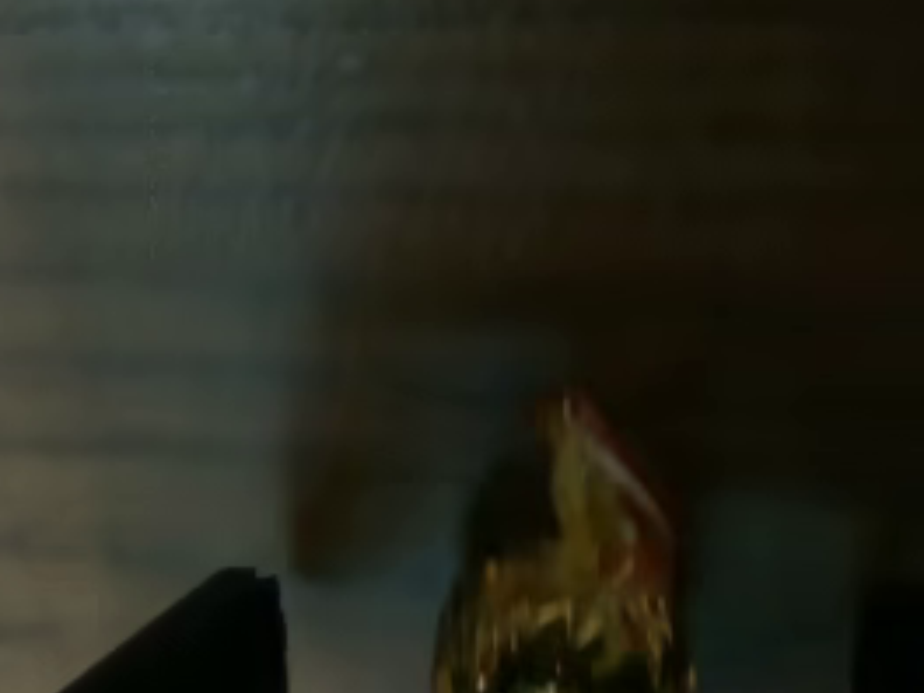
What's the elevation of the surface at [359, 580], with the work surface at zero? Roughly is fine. 0 cm.
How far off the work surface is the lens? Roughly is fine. 8 cm.
